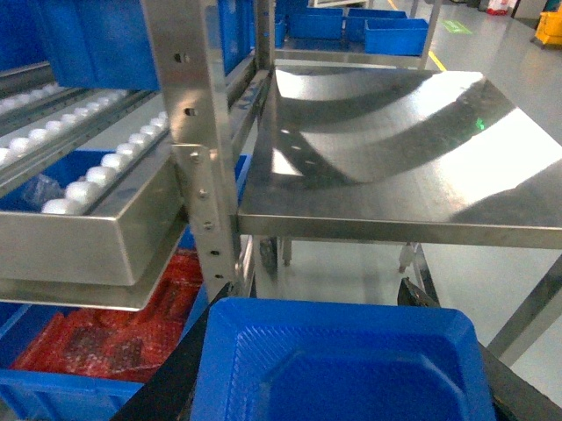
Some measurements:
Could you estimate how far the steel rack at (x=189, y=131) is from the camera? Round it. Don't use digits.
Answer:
thirty-five centimetres
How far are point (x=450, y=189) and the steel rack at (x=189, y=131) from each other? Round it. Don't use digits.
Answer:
thirty-eight centimetres
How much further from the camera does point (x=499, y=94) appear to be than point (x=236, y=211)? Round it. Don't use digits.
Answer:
thirty-five centimetres
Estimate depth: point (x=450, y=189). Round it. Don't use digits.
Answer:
fifty-two centimetres
